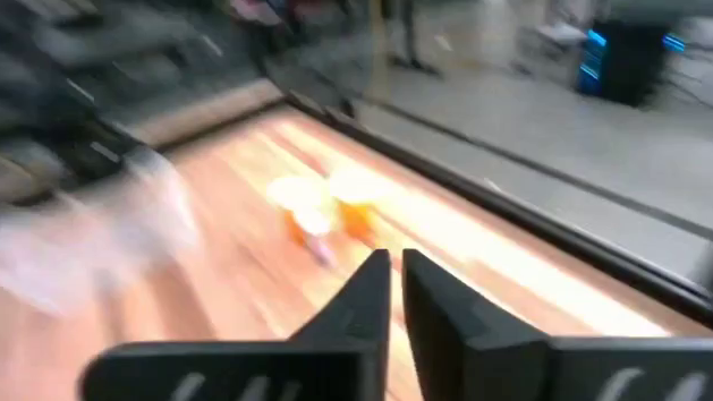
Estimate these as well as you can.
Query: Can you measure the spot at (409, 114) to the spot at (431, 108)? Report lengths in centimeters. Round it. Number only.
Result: 18
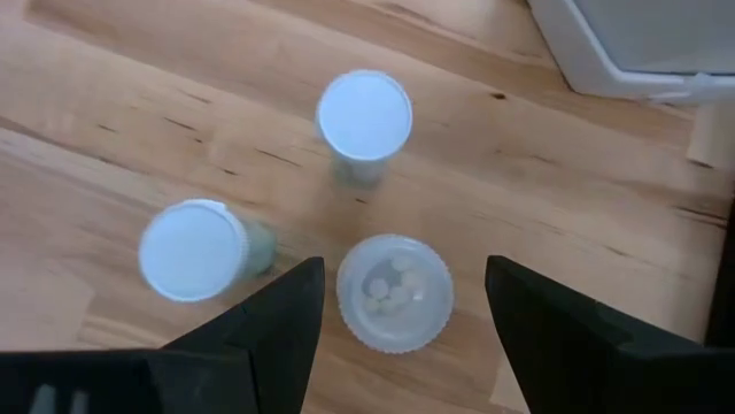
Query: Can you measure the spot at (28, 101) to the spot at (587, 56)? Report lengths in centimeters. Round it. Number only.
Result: 24
